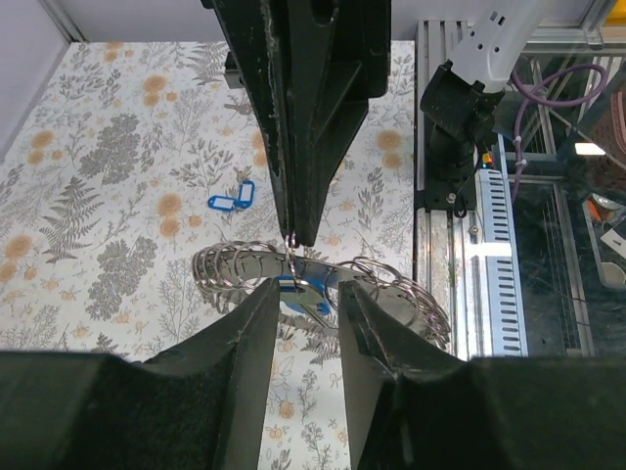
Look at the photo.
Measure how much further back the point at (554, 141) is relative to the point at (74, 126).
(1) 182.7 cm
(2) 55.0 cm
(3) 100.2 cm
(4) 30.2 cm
4
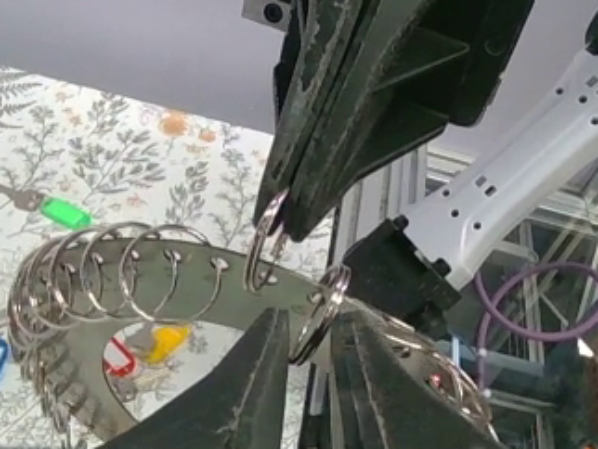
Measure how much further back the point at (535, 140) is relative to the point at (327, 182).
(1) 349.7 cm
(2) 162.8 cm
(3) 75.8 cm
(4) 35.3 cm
4
